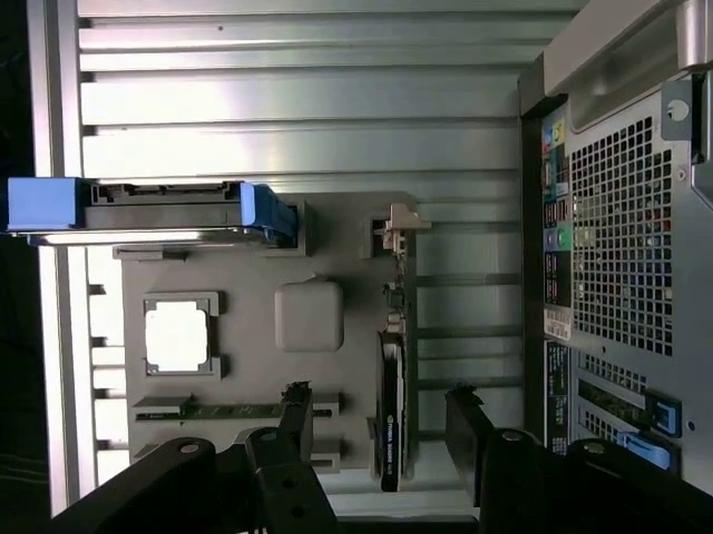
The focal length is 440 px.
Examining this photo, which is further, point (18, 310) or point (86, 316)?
point (18, 310)

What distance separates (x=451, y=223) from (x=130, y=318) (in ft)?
0.814

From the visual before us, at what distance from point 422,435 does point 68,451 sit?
0.272 m

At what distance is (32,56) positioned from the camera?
0.327 meters

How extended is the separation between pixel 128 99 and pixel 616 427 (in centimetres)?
40.0

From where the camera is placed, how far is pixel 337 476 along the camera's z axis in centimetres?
33.4

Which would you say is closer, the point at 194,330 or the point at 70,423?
the point at 194,330

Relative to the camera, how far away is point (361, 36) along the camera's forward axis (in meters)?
0.324

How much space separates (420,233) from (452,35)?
0.149 m

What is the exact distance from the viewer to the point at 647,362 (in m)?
0.207

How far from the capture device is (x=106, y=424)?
1.090ft

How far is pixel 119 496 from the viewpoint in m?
0.079

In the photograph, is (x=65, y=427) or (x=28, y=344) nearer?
(x=65, y=427)

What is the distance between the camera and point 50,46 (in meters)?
0.328

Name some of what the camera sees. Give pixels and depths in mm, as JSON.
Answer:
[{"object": "gpu", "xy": [390, 417], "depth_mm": 253}]

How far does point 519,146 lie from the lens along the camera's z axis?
1.043ft

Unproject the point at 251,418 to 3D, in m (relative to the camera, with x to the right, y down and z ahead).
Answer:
(-0.072, 0.101, 0.303)

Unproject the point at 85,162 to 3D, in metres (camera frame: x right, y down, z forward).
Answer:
(-0.203, -0.083, 0.327)
